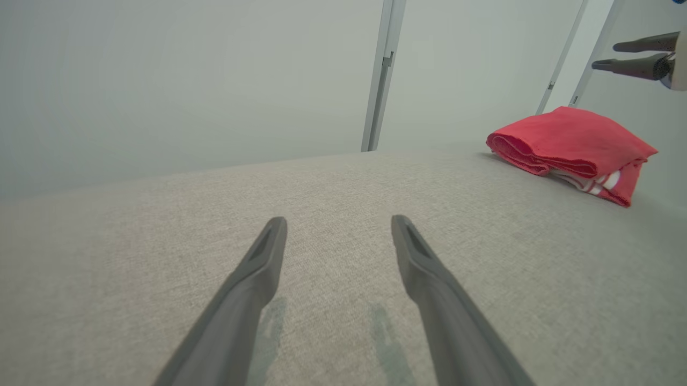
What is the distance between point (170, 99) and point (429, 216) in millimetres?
478

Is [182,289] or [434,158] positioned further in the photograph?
[434,158]

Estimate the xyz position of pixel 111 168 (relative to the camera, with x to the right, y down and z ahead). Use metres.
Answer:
(-0.402, -0.066, 0.443)

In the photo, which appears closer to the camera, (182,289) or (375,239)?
(182,289)

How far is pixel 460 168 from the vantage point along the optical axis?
1.079 feet

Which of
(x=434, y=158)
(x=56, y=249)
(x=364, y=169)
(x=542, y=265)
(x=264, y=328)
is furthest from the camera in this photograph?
(x=434, y=158)

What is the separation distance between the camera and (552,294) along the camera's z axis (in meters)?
0.147

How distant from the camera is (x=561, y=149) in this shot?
33.8cm

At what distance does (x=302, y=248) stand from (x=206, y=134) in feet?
1.485

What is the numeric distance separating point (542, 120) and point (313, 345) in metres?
0.465

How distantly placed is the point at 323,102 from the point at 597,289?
0.582 metres

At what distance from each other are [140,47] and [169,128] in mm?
131

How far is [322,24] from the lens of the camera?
532mm

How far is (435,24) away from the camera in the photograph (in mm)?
678

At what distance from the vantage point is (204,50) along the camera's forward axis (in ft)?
1.446

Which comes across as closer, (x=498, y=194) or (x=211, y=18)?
(x=498, y=194)

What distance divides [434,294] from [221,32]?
0.545 meters

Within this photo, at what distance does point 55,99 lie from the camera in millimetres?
362

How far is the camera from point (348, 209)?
0.669 ft

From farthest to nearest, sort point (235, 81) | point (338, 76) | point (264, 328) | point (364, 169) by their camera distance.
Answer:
point (338, 76) → point (235, 81) → point (364, 169) → point (264, 328)

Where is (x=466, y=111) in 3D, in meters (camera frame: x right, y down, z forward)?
(0.411, -0.317, 0.872)

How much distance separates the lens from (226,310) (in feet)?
0.206

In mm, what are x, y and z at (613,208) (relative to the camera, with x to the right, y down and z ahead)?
(299, 3, 278)
